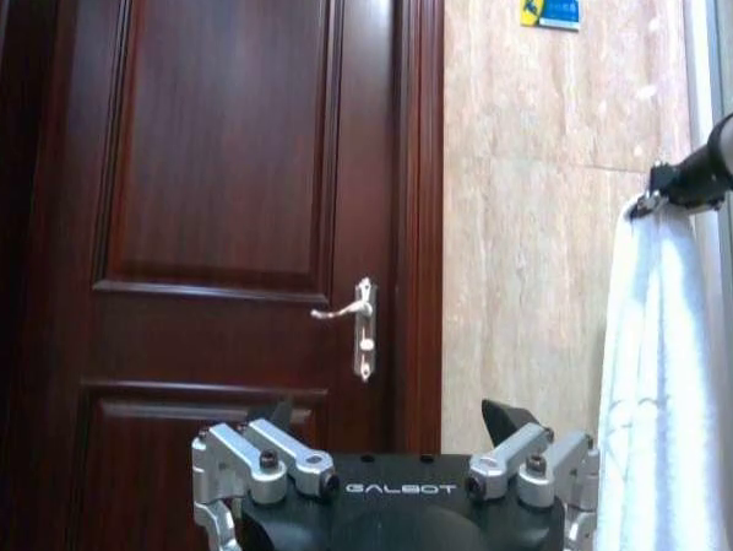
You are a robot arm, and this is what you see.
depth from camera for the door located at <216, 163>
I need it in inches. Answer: 30.4
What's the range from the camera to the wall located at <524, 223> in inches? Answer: 28.1
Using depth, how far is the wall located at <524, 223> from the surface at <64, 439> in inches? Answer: 33.7
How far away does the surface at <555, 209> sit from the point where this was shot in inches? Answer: 28.4
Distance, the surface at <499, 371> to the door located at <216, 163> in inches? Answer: 23.5
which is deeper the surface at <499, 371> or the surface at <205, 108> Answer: surface at <205, 108>
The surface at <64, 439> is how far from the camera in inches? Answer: 27.2
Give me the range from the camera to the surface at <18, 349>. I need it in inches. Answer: 27.4
